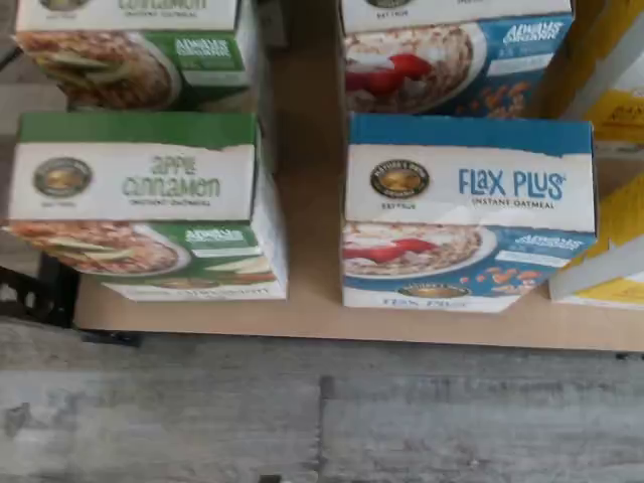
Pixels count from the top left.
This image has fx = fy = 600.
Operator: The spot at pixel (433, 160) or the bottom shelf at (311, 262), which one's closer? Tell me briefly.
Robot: The closer one is the spot at pixel (433, 160).
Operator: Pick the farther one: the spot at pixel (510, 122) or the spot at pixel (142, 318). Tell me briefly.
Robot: That would be the spot at pixel (142, 318).
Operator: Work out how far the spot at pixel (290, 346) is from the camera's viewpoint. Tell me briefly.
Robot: Close to 56.9 cm.
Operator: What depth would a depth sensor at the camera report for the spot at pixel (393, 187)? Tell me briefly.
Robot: It's about 30.3 cm away.
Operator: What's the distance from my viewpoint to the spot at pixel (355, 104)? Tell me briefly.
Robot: Its depth is about 39.7 cm.
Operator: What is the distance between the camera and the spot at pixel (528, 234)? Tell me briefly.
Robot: 30.0 cm.
